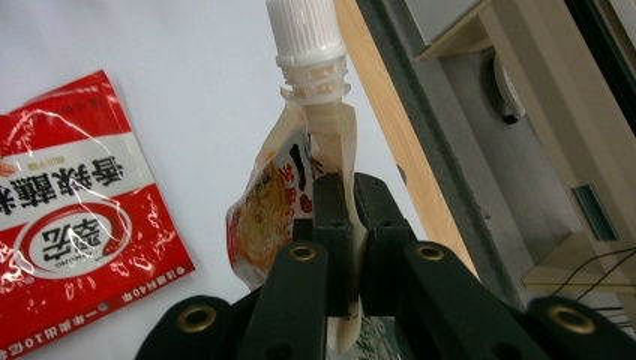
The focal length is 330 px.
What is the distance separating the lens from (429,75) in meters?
1.564

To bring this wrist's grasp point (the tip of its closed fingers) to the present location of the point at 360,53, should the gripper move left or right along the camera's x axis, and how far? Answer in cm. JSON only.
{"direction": "right", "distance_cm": 6.4}

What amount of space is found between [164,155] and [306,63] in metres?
0.307

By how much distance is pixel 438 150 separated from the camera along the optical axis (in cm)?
144.8

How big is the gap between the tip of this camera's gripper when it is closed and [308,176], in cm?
1.6

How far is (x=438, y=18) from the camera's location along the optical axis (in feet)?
4.688

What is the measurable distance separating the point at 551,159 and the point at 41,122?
58.81 inches

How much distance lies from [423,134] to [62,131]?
135.0 centimetres

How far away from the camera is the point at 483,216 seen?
4.776 feet

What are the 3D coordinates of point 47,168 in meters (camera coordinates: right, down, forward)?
(-0.242, -0.010, 0.289)

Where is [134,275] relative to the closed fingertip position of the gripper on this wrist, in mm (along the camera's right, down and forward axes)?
(-177, 81, 185)

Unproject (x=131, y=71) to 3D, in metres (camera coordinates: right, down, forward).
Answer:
(-0.205, -0.119, 0.356)

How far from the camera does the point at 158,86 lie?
0.365 meters

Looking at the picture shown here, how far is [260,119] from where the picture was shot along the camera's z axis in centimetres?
41.0

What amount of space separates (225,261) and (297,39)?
303 millimetres

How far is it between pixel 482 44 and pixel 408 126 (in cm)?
147.4

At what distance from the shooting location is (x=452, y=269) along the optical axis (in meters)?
0.066

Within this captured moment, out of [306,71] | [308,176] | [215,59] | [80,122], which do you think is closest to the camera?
[306,71]

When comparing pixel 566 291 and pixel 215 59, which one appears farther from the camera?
pixel 566 291

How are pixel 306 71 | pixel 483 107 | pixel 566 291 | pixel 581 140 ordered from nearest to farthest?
pixel 306 71, pixel 581 140, pixel 566 291, pixel 483 107

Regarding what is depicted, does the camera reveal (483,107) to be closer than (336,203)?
No

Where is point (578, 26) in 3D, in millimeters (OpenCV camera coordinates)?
(867, -510, 1076)

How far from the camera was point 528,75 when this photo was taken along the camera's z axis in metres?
1.235

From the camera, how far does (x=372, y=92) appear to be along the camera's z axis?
1.764 feet

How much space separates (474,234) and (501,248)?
0.168m

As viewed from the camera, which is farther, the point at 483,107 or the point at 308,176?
the point at 483,107

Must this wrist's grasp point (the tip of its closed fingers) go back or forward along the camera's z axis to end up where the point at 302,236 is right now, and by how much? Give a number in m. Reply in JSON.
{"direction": "back", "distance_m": 0.027}
